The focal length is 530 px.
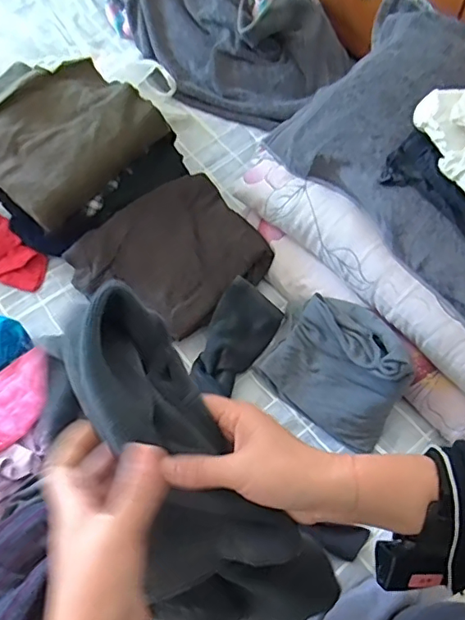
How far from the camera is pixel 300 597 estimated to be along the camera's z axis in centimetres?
37.5

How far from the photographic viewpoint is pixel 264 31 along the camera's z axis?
1.220 metres

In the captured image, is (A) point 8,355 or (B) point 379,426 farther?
(A) point 8,355

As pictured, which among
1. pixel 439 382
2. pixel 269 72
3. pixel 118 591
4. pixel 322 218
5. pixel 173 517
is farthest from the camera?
pixel 269 72

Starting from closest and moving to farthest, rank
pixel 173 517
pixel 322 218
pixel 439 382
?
1. pixel 173 517
2. pixel 439 382
3. pixel 322 218

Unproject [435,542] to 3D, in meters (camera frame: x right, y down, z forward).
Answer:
(0.134, 0.154, 0.325)

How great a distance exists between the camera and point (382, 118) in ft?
2.918

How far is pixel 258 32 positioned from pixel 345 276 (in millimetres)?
626

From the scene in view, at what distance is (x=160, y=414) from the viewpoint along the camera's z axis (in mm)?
352

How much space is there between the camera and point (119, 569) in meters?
0.265

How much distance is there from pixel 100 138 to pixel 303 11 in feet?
1.808

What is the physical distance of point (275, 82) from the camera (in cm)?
125.5

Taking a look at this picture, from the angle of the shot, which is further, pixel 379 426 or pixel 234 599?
pixel 379 426

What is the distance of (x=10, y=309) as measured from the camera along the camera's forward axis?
1.036 m

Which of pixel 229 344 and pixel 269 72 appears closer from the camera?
pixel 229 344

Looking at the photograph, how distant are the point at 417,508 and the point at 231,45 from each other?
117.6 cm

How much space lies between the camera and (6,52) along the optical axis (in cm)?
131.1

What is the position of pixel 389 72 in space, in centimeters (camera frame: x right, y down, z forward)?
(26.9, -39.4, 93.7)

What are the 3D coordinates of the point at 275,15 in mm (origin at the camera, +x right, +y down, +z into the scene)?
(95, -601, 1193)

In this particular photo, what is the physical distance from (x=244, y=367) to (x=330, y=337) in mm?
161

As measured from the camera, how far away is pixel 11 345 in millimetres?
957

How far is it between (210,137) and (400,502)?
3.571ft

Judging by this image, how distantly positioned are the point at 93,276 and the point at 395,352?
54.3 cm
